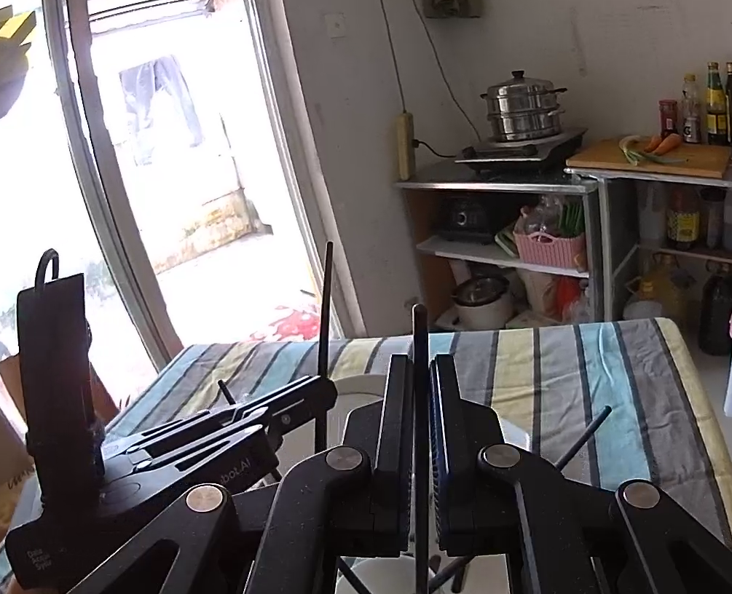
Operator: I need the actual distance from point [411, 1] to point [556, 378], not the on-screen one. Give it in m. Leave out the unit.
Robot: 1.52
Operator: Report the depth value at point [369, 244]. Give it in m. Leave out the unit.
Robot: 1.57
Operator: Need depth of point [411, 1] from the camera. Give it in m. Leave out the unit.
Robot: 1.40
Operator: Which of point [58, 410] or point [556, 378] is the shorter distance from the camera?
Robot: point [58, 410]
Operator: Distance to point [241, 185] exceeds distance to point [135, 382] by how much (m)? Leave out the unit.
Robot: 2.23
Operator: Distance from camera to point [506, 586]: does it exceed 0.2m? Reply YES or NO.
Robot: YES
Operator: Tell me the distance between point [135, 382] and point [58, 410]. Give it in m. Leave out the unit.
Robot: 1.33
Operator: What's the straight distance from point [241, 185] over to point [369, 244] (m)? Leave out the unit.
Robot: 2.32
